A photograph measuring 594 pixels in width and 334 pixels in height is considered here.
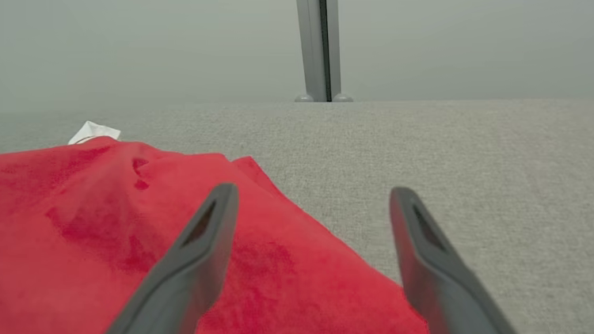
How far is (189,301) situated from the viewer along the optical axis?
0.076 metres

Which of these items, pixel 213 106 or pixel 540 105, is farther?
pixel 213 106

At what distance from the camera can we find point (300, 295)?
163 mm

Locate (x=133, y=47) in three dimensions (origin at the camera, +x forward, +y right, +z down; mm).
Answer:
(718, -296, -217)

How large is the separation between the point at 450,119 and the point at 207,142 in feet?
0.712

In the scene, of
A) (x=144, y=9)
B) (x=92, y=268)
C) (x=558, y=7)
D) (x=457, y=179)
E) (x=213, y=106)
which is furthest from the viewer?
(x=144, y=9)

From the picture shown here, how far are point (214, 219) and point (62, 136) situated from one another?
36.3 cm

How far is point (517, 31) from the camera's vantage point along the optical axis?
1.876 feet

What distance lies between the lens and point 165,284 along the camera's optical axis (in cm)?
7.4

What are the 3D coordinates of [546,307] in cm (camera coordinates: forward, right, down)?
(17.3, 11.8, 6.7)

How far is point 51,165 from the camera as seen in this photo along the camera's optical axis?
272 mm

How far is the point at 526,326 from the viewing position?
167mm

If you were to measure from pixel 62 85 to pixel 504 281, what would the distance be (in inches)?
34.07

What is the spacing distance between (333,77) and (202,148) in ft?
1.318

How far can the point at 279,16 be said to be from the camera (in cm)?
63.5

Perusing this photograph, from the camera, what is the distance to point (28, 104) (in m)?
0.843

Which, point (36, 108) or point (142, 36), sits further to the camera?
point (36, 108)

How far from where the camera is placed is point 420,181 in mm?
258

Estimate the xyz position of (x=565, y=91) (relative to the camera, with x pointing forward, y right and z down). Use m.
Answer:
(0.605, 0.441, -0.125)

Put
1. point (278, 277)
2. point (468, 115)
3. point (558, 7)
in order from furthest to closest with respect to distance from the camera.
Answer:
point (558, 7)
point (468, 115)
point (278, 277)

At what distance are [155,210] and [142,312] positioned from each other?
0.458 ft

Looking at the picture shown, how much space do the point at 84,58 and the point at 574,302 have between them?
0.833m

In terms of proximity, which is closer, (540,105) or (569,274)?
(569,274)
